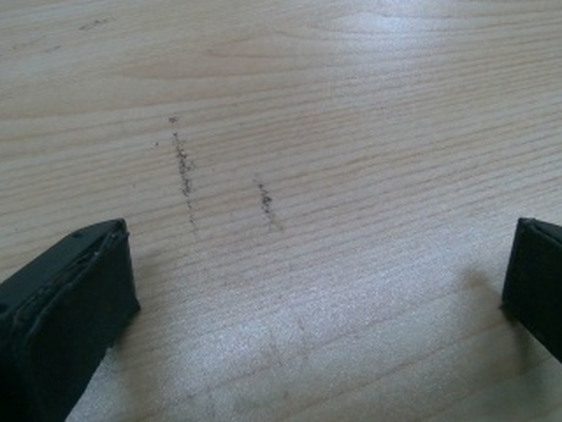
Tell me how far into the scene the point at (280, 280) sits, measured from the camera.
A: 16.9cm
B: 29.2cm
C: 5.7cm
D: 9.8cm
D: 9.8cm
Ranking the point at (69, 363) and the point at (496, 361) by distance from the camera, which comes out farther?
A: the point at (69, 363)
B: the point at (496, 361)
B: the point at (496, 361)
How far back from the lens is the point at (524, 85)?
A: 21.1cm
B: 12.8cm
B: 12.8cm
